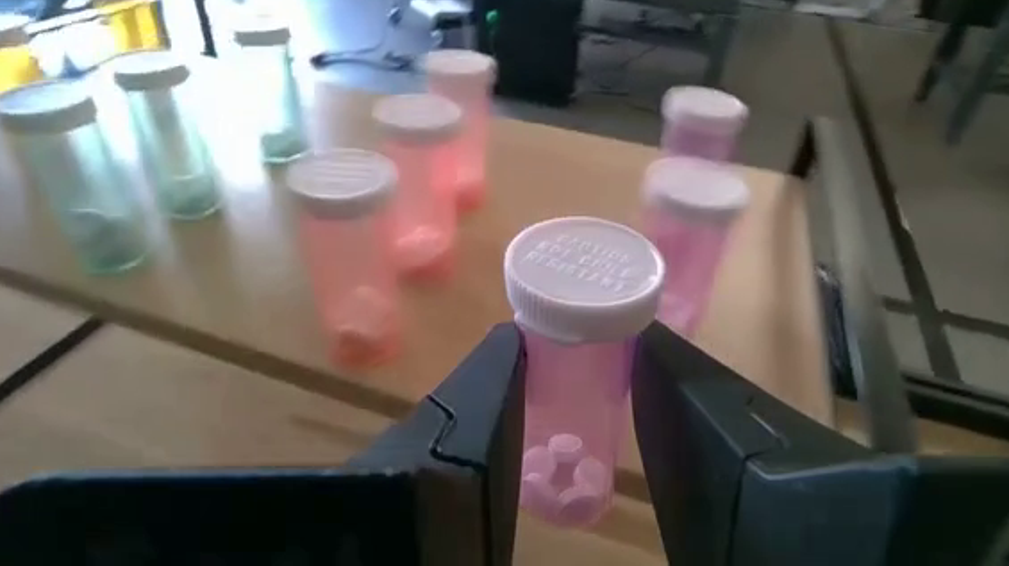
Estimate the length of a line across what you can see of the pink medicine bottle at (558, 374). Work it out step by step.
True size ≈ 5.6 cm
Endpoints: (526, 507), (597, 219)
Size in pixels = √((597 - 526)² + (507 - 219)²) = 297 px
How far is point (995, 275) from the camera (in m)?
1.990
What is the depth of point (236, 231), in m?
0.229
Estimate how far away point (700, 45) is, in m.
3.100
